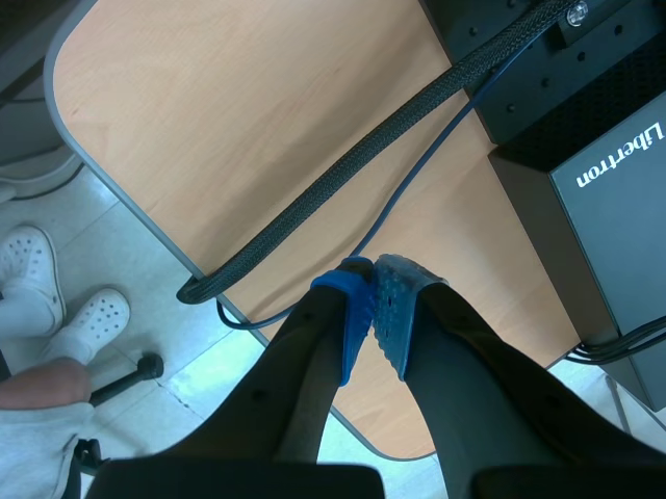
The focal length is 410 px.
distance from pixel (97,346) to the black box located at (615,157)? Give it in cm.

104.9 centimetres

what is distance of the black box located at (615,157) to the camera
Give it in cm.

24.4 centimetres

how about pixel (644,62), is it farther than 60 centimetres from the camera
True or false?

False

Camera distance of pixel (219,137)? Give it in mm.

275 millimetres

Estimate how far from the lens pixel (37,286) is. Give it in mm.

903 millimetres

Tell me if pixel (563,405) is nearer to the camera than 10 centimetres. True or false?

True

